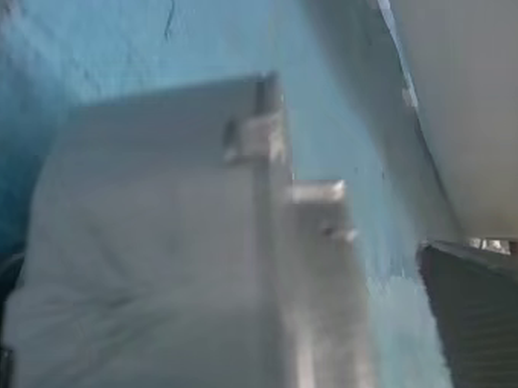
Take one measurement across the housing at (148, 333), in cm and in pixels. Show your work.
Real span ≈ 4.3 cm
Endpoints: (3, 333), (370, 333)
Span in the image = 370 − 3 = 367 px
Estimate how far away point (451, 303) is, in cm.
9.6
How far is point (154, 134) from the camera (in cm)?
7.7
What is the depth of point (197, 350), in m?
0.061
